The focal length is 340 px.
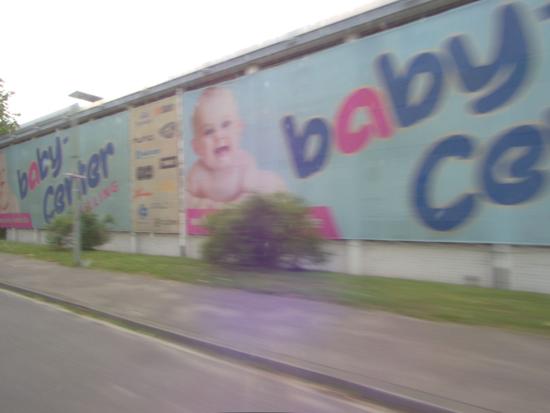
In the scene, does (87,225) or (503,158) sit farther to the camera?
(87,225)

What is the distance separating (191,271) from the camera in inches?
302

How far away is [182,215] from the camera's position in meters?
14.7

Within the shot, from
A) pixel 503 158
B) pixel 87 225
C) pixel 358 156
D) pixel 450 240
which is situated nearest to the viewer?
pixel 503 158

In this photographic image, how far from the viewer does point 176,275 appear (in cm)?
749

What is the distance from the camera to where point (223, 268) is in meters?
8.35

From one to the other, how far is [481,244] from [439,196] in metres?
1.53

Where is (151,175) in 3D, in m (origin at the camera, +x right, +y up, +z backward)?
(-5.96, 1.45, -15.91)

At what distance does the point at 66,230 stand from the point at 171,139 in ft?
18.6

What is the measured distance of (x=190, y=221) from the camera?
14.5 m

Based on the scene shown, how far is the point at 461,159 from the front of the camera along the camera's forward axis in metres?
9.16

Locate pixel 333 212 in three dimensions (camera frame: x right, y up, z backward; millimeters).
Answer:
(1880, -179, -11018)

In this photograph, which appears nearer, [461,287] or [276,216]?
[276,216]

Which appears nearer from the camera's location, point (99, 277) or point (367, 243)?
point (99, 277)

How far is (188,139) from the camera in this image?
47.9 ft

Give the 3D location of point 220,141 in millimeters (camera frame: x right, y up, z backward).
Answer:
(-2217, 2527, -13597)

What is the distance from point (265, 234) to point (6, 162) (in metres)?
27.2

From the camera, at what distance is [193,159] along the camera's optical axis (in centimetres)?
1442

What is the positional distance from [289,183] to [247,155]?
211 centimetres

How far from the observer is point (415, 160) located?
972 cm

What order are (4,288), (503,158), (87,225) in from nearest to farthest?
(4,288), (503,158), (87,225)

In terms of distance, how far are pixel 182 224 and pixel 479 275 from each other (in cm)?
1099

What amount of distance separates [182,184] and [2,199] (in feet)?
67.9
